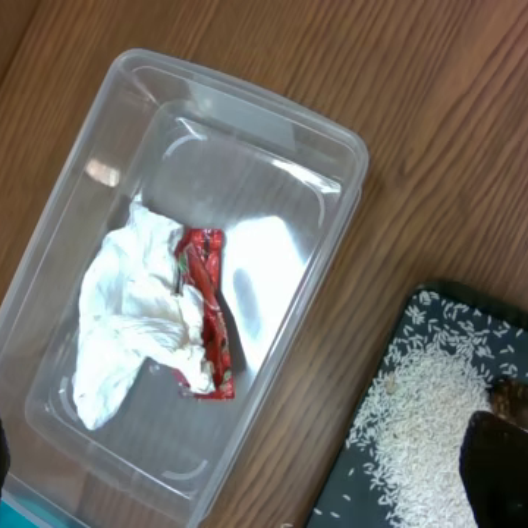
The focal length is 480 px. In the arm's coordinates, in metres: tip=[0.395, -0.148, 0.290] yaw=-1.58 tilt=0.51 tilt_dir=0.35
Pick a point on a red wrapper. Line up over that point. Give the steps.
Red wrapper: at (198, 251)
Where the gripper would land: (304, 321)
Offset right in the picture ≈ -0.085 m
Offset up in the picture ≈ 0.056 m
Picture right, in the arm's axes = (cos(yaw), sin(yaw)) = (cos(-1.58), sin(-1.58)) = (-0.009, -1.000)
Picture up, in the arm's axes = (-sin(yaw), cos(yaw)) = (1.000, -0.009)
Move = offset right · picture right + offset up · picture up = -0.085 · (-0.009, -1.000) + 0.056 · (1.000, -0.009) = (0.057, 0.084) m
Goal = tip + move = (0.395, -0.148) + (0.057, 0.084) = (0.452, -0.064) m
Length of the move = √(0.057² + 0.084²) = 0.102 m
Already lined up (within 0.02 m)? 0.102 ≥ 0.02, so no
